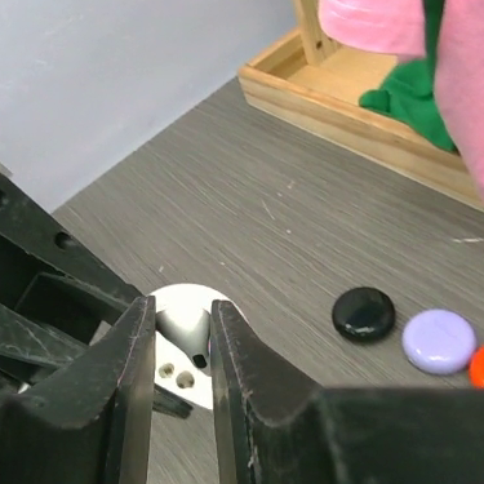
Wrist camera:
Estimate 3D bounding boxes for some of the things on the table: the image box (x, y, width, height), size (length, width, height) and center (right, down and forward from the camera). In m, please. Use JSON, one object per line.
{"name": "black round disc", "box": [332, 287, 63, 56], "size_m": [0.044, 0.043, 0.021], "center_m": [0.097, 0.060, 0.413]}

